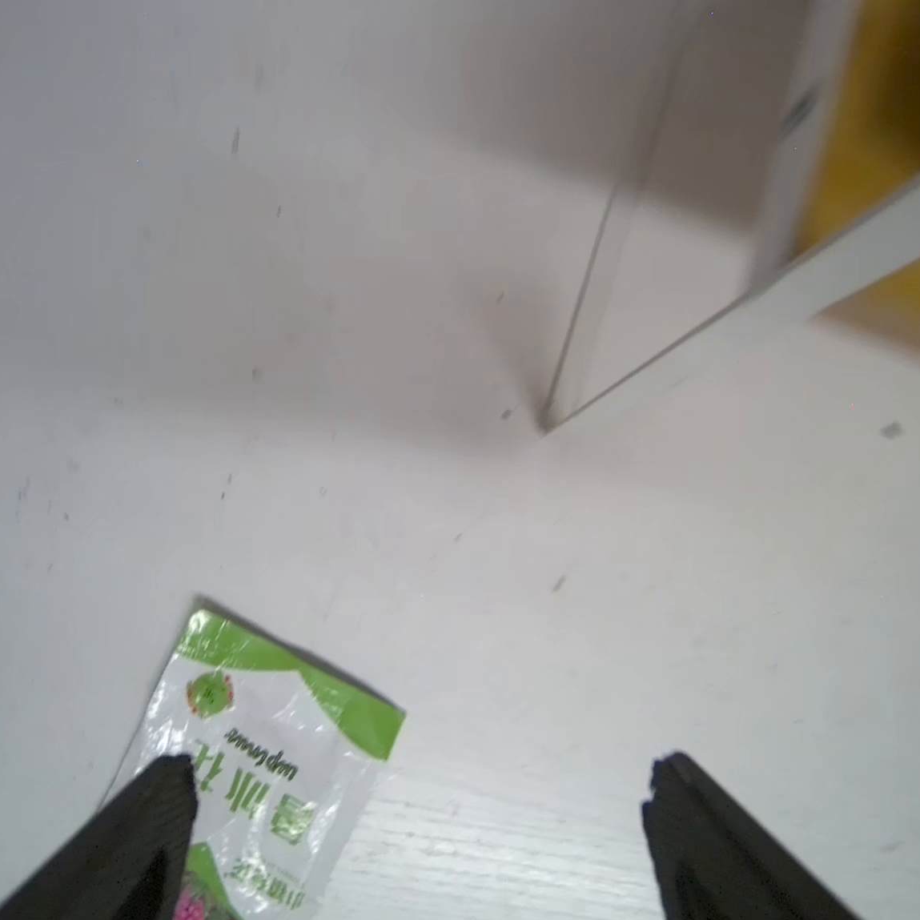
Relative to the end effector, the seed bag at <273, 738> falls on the left.
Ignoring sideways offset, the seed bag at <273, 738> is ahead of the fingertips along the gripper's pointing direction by 3.9 in.
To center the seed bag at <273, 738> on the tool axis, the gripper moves 2.6 in to the left and 4.6 in down.
